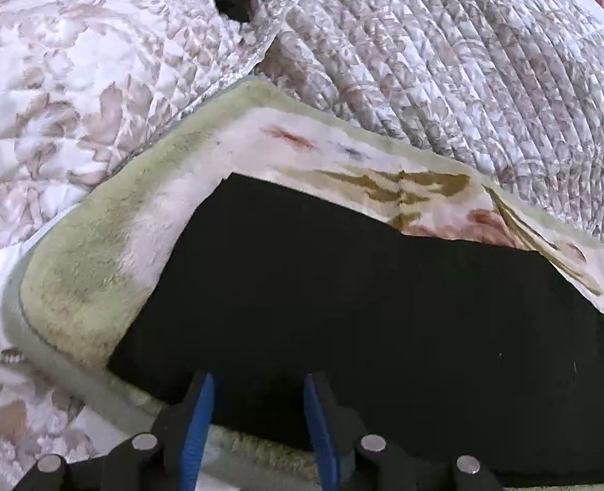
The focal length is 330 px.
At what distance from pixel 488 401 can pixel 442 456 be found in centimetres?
5.0

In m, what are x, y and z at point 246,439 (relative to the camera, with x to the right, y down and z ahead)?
(-0.020, 0.073, 0.106)

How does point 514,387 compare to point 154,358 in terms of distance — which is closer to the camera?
point 154,358

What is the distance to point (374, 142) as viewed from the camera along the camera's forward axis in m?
0.447

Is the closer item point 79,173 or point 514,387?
point 514,387

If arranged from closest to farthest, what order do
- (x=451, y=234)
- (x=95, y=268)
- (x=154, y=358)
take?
(x=154, y=358)
(x=95, y=268)
(x=451, y=234)

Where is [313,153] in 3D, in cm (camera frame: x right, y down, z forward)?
(1.3, -9.6, 32.9)

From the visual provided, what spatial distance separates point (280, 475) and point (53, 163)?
0.230 metres

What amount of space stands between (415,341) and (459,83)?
50.2 cm

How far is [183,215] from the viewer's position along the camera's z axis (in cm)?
18.8

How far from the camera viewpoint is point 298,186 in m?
0.261

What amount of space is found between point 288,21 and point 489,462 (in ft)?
1.847

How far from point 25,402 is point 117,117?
20.1 cm

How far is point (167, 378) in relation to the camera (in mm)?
112

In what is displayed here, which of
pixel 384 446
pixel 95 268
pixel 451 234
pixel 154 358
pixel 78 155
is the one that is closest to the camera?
pixel 384 446

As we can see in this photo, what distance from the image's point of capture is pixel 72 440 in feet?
0.294

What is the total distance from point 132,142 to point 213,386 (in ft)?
0.674

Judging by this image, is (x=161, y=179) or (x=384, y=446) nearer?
(x=384, y=446)

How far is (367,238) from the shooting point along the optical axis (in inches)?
8.56

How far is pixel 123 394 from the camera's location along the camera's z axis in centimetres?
10.6

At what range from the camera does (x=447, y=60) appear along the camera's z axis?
1.490 ft

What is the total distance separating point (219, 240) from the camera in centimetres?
17.7

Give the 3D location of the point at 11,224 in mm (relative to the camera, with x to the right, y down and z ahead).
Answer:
(-192, -23, 155)
